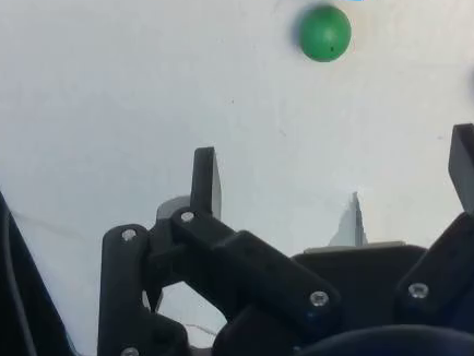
Does the green ball measure wider than 9.9 cm?
no
Should the green ball be moved right or left so that it lands in the horizontal middle of the photo?
left
